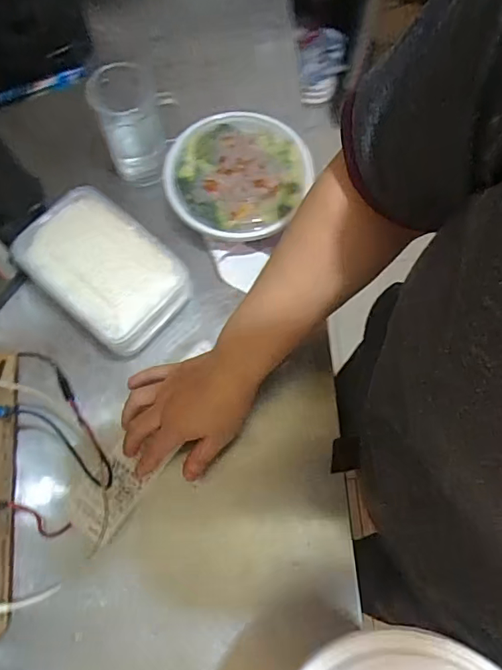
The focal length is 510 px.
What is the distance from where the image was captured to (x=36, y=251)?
1.679 feet

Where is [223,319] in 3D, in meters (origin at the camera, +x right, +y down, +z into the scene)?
(-0.031, -0.017, 0.567)

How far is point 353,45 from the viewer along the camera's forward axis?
5.790 ft

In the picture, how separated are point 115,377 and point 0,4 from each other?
1.720 feet

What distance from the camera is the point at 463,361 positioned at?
0.239 m

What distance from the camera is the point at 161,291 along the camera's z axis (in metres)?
0.513

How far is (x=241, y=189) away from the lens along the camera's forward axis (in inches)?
21.99

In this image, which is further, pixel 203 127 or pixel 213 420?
pixel 203 127

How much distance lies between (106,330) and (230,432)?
6.26 inches

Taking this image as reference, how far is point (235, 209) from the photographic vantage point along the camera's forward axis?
55.1 centimetres

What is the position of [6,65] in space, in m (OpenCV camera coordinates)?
(-0.334, -0.366, 0.685)

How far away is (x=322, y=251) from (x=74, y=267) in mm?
261

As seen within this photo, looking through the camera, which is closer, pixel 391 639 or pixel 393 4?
pixel 391 639

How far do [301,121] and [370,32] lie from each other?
32.7 cm

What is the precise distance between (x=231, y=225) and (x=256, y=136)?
12.2cm

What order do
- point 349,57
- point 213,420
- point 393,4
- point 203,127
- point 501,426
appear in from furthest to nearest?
point 349,57 → point 393,4 → point 203,127 → point 213,420 → point 501,426

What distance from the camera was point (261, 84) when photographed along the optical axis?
155.4cm

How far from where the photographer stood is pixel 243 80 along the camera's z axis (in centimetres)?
152.1

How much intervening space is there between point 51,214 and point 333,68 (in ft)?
4.721

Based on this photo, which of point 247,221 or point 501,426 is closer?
point 501,426

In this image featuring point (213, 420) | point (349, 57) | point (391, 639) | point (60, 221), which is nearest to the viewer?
point (391, 639)

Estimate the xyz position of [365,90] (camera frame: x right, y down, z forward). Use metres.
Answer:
(0.071, -0.153, 0.321)

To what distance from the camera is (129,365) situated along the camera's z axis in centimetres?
54.9
